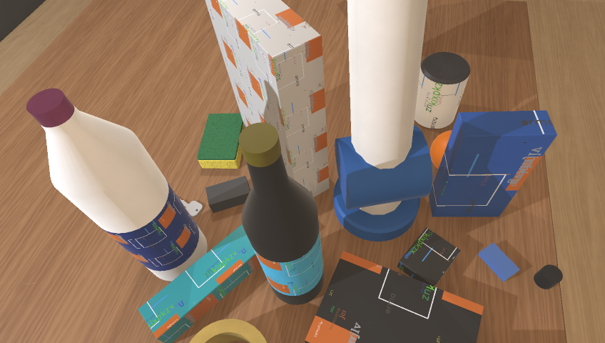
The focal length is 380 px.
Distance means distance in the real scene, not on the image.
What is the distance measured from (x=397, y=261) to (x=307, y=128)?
22.6cm

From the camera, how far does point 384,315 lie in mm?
461

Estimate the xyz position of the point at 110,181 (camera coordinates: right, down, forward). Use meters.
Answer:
(-0.179, 0.009, 0.353)

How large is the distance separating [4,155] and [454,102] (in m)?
0.809

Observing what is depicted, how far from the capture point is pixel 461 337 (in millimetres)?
440

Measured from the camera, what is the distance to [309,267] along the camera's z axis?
0.421m

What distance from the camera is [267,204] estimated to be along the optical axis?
32.9 cm

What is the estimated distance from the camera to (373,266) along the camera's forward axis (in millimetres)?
497

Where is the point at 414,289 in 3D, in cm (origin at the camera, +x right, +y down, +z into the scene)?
(14.0, 14.8, 47.6)

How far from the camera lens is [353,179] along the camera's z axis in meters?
0.455

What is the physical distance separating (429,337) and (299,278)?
0.554ft

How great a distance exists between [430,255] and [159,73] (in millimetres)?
648

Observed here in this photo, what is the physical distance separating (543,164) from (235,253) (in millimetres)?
494

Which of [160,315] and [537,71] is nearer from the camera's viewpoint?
[160,315]

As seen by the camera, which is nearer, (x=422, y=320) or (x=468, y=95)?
(x=422, y=320)

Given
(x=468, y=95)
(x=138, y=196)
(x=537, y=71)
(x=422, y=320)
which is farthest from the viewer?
(x=537, y=71)

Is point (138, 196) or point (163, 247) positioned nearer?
point (138, 196)

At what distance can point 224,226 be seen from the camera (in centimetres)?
58.5

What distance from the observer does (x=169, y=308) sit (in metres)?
0.478

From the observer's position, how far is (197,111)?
73.4 centimetres

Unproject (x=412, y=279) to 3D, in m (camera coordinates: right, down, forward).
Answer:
(0.140, 0.137, 0.484)

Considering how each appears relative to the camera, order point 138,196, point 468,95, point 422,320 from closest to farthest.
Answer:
1. point 138,196
2. point 422,320
3. point 468,95

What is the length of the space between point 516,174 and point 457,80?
0.176 metres
